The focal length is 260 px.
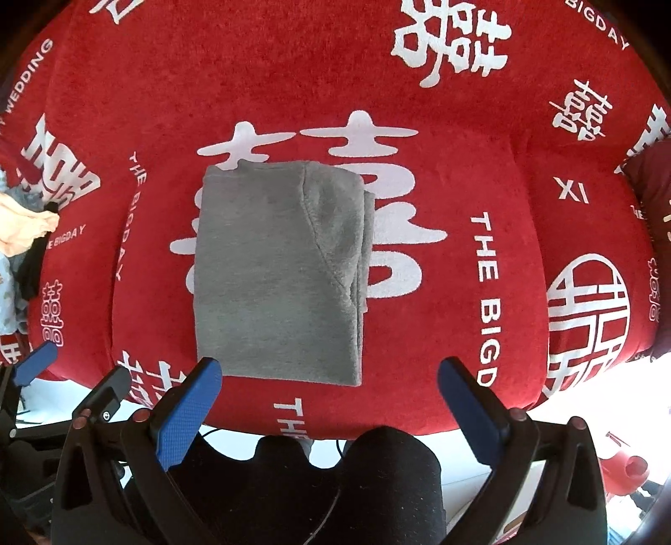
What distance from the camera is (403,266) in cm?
32.7

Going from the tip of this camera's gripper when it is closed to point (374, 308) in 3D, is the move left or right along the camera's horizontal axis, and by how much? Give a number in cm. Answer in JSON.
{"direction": "right", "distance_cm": 5.5}

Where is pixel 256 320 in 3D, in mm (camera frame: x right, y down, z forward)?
(-84, 40, 289)

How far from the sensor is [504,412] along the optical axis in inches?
2.54

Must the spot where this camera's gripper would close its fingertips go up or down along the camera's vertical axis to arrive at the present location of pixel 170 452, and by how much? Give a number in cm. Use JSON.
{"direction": "down", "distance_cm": 2.1}

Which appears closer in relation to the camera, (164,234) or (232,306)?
(232,306)

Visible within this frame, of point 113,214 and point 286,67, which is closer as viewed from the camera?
point 286,67

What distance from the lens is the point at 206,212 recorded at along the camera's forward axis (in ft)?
1.025

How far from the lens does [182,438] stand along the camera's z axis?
72 mm

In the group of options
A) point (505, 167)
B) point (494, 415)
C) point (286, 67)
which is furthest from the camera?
point (505, 167)

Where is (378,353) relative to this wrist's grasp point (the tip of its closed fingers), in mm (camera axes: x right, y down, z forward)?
(61, 50, 188)

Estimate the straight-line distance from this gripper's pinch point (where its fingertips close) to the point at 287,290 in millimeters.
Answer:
166

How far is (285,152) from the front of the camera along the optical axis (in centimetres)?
37.9

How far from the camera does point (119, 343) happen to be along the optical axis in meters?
0.370

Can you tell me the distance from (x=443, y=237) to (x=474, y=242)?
0.050 m

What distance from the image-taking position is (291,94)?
32.6 cm

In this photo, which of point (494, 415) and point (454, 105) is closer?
point (494, 415)

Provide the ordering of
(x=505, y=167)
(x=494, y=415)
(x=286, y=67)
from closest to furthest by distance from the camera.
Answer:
(x=494, y=415), (x=286, y=67), (x=505, y=167)

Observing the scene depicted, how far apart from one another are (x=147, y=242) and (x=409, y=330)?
1.527 feet

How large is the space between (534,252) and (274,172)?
1.405 ft

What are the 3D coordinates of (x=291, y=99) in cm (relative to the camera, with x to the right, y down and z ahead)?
(-6.1, -30.2, 33.4)

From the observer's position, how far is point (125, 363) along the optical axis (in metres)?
0.364

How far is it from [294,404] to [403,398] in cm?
15.0

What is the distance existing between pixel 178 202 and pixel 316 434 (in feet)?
1.482

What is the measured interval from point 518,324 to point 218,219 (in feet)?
1.482

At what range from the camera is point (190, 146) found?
1.296 ft

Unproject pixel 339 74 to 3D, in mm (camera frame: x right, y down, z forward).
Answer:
(15, -314, 288)
